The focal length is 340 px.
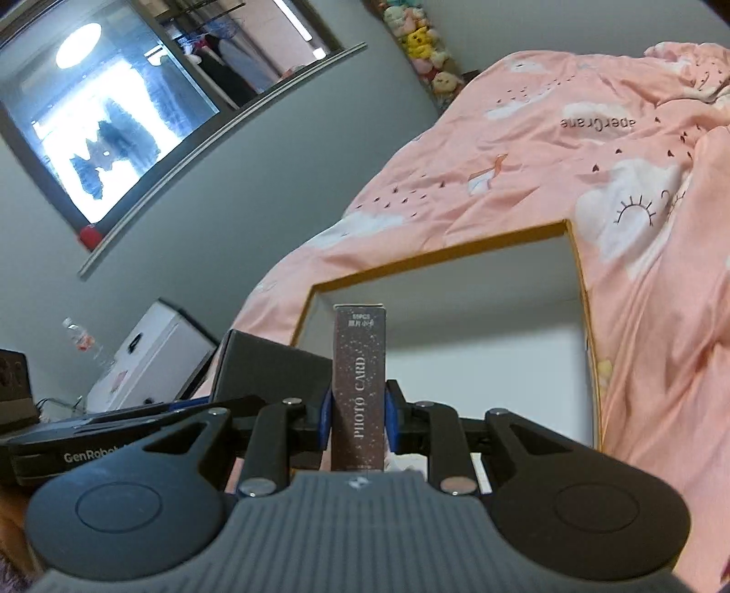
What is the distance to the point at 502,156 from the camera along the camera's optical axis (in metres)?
0.552

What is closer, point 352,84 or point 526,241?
point 526,241

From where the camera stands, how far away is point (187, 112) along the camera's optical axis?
4.790ft

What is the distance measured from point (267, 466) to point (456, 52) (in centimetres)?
241.8

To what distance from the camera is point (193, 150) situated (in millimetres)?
1279

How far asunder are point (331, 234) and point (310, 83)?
134.2cm

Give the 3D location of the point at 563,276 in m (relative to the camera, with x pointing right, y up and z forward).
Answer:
(0.193, 0.031, 0.285)

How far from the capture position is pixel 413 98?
1869 millimetres

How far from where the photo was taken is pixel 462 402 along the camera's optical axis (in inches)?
12.92

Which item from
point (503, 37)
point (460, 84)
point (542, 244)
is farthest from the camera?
point (460, 84)

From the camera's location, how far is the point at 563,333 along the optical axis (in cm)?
30.0

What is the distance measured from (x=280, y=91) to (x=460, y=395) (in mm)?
1665

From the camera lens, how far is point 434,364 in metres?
0.377

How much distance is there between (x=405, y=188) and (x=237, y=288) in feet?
3.322

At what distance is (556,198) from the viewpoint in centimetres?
35.5

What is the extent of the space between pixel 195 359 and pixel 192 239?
71.1 centimetres

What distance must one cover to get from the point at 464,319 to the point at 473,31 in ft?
6.851

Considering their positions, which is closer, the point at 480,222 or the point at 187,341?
the point at 480,222

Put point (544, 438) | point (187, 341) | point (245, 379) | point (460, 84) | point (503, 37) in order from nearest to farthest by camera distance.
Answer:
point (544, 438) < point (245, 379) < point (187, 341) < point (503, 37) < point (460, 84)

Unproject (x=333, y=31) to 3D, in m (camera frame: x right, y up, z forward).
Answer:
(-0.161, 1.620, 1.511)

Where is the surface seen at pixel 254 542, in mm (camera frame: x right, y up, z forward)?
(-16, -36, 41)

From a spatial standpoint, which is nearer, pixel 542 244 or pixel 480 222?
pixel 542 244

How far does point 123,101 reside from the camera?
1309mm
